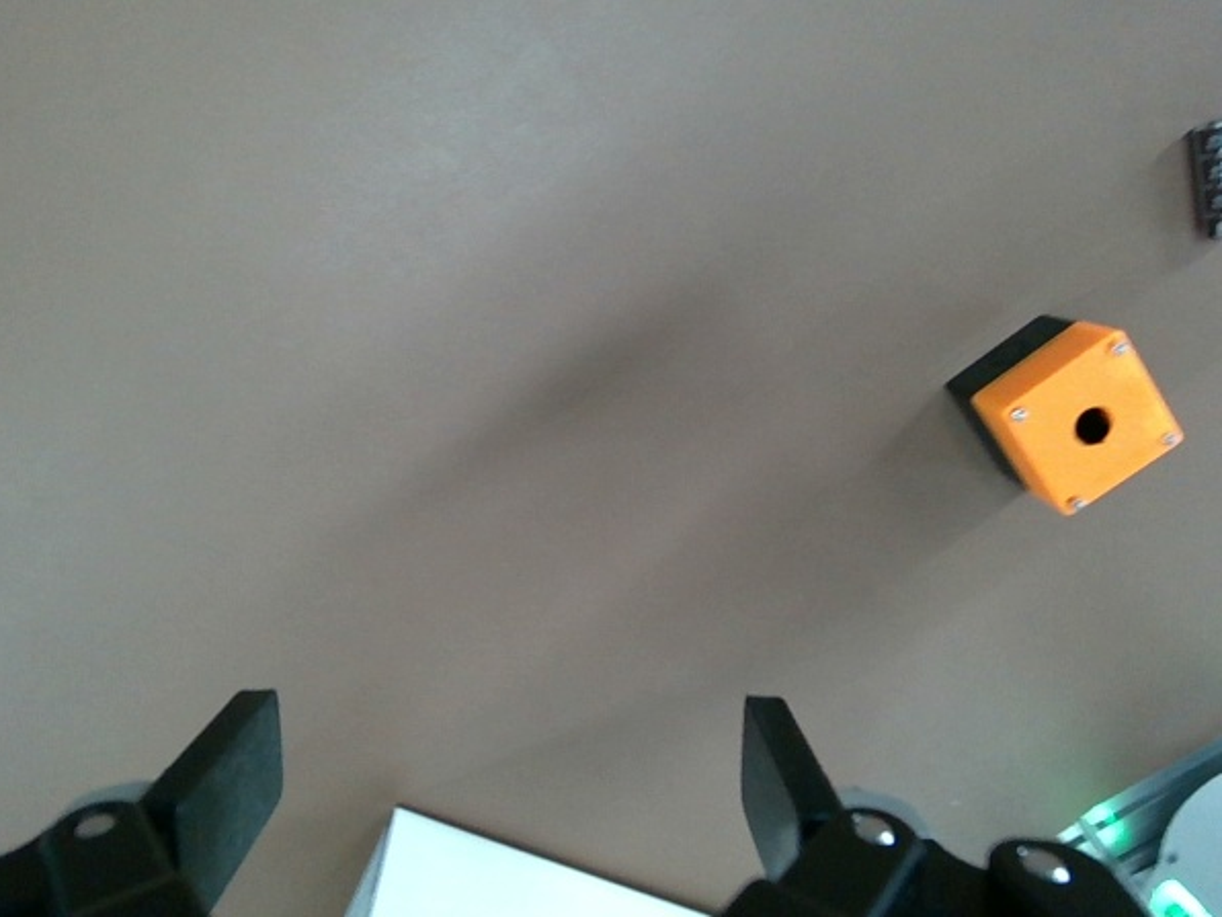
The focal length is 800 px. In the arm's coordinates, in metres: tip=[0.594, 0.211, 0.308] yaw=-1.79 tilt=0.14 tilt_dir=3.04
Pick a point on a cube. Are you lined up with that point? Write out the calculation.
Cube: at (1079, 427)
Where the gripper would land: (537, 394)
Gap right in the picture ~ 0.299 m
Gap up in the picture ~ -0.012 m
Picture right, in the arm's axes = (cos(yaw), sin(yaw)) = (cos(-1.79), sin(-1.79)) = (-0.217, -0.976)
Picture up, in the arm's axes = (-sin(yaw), cos(yaw)) = (0.976, -0.217)
Move = gap right * picture right + gap up * picture up = 0.299 * (-0.217, -0.976) + (-0.012) * (0.976, -0.217) = (-0.077, -0.289) m
Target = tip + move = (0.594, 0.211) + (-0.077, -0.289) = (0.517, -0.078) m
Distance to move = sqrt((-0.077)**2 + (-0.289)**2) = 0.299 m
Lined up (within 0.02 m)? 0.299 >= 0.02, so no
